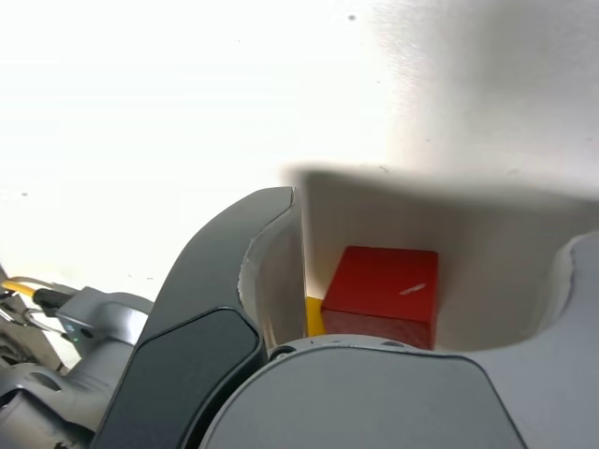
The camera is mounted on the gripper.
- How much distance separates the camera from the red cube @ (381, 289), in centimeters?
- 14.1 centimeters.
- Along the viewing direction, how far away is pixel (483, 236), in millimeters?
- 142 millimeters.
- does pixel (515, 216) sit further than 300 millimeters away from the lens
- No.
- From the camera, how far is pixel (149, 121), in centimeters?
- 17.0 centimeters.
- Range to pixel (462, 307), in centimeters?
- 16.4 centimeters.
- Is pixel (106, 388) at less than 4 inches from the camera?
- No.
